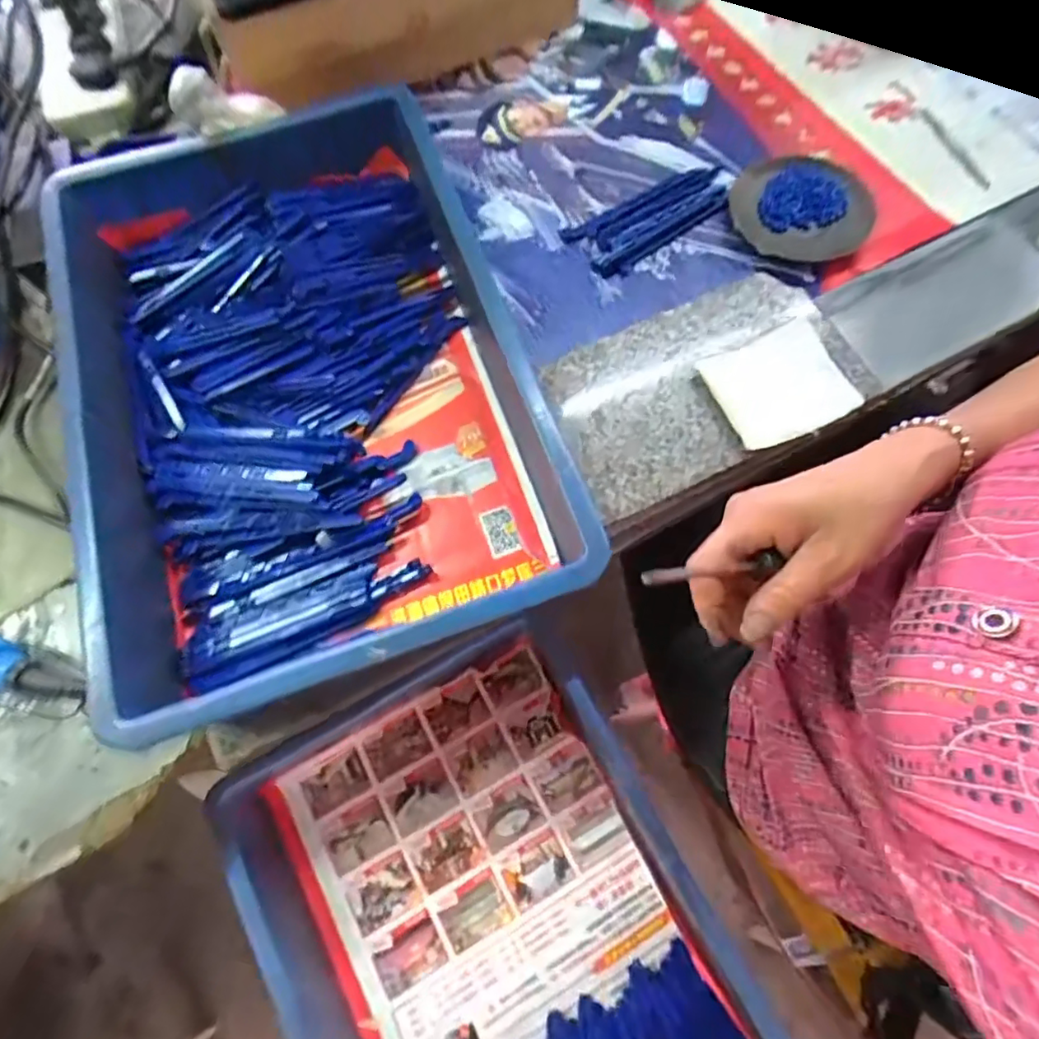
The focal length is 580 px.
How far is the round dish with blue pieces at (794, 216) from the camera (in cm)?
48.9
